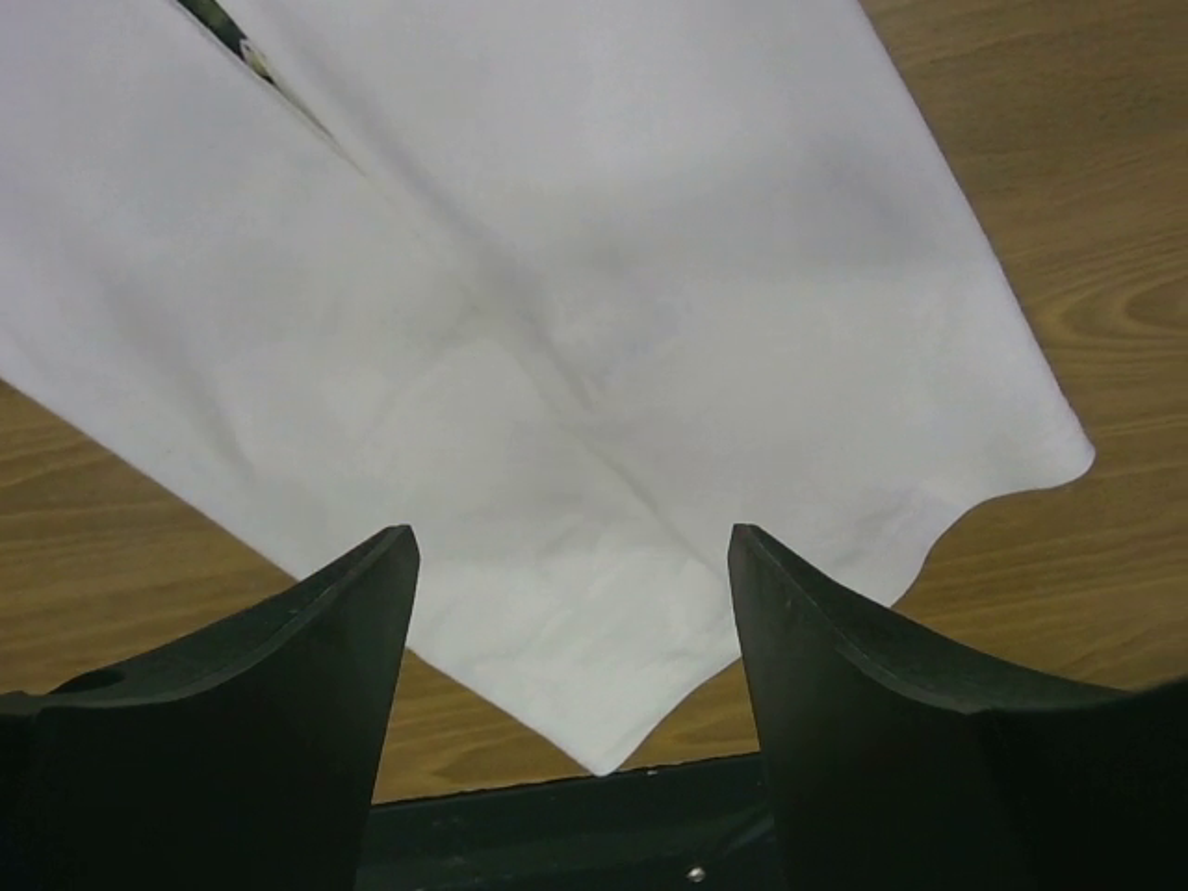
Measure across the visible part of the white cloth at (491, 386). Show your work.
Real span ≈ 33.1 cm
Edge pixels: (19, 386), (1057, 386)
Apparent span = 1057 − 19 = 1038 px
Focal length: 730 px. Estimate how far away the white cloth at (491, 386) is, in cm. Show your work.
Distance from the camera = focal length × real span / apparent span = 730 × 33.1 / 1038 = 23.3 cm
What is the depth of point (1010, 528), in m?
0.272
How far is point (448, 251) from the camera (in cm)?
20.9
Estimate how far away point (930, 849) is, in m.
0.064
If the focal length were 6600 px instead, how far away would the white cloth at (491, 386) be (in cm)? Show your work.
Distance from the camera = focal length × real span / apparent span = 6600 × 33.1 / 1038 = 210.5 cm
